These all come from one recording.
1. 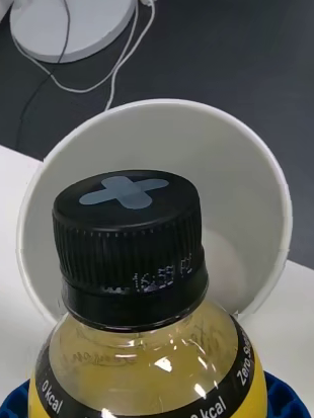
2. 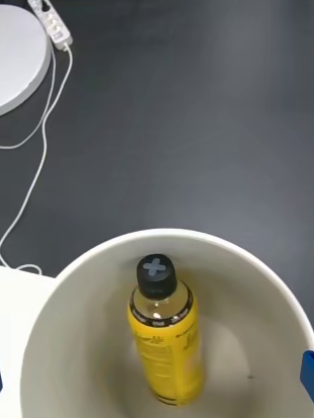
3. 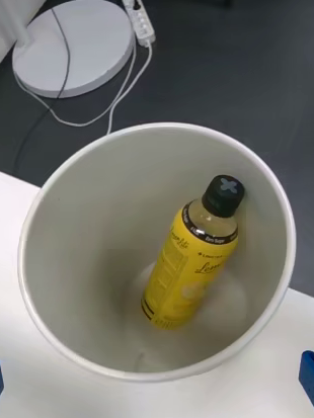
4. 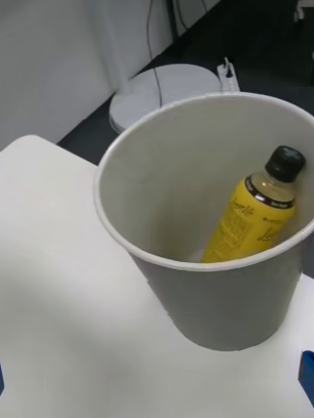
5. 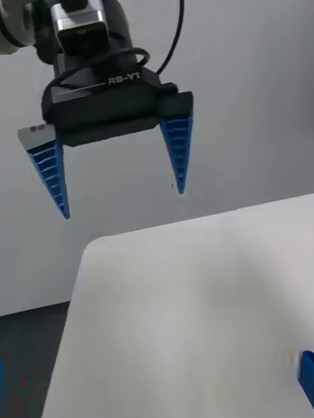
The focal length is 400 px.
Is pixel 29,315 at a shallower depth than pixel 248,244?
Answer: No.
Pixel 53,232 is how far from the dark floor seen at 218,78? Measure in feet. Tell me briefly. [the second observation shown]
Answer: I get 2.7 ft.
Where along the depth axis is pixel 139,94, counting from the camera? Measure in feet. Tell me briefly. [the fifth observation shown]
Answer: Approximately 1.3 ft.
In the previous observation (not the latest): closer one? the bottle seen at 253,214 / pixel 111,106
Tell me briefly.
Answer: The bottle seen at 253,214 sits closer.
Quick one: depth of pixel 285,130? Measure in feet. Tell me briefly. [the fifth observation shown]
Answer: Somewhere near 5.8 ft.
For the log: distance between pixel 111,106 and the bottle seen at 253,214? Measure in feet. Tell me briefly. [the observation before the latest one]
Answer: approx 5.9 ft
